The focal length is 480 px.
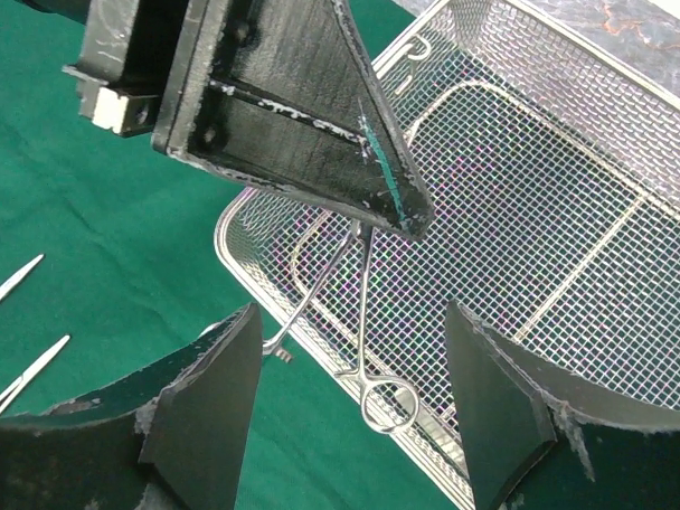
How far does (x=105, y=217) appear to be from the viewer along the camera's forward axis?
15.21 inches

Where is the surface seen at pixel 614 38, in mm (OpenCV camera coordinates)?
(210, -165, 361)

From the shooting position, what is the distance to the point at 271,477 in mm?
314

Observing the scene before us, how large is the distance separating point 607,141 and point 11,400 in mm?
468

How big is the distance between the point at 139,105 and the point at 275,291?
0.22m

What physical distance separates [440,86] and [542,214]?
4.97 inches

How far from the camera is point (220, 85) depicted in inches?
5.17

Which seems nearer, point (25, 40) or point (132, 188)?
point (132, 188)

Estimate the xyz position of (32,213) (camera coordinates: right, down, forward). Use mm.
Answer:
(-249, -34, 399)

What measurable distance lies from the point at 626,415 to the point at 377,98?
4.21 inches

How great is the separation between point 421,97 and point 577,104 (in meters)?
0.11

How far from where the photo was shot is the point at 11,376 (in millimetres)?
364

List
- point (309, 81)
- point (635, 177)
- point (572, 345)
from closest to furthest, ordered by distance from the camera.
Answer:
point (309, 81) → point (572, 345) → point (635, 177)

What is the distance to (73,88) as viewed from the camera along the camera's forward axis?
1.401 feet

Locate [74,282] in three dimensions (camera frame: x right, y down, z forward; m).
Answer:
(-0.203, 0.021, 0.376)

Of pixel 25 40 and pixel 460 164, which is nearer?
pixel 460 164

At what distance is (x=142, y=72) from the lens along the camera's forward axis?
128mm

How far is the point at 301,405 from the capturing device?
32.4 centimetres

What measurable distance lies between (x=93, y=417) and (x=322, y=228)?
0.951 ft

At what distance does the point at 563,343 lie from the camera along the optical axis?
1.004 feet

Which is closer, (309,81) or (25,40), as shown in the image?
(309,81)

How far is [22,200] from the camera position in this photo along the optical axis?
0.40 meters

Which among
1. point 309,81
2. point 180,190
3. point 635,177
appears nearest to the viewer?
point 309,81
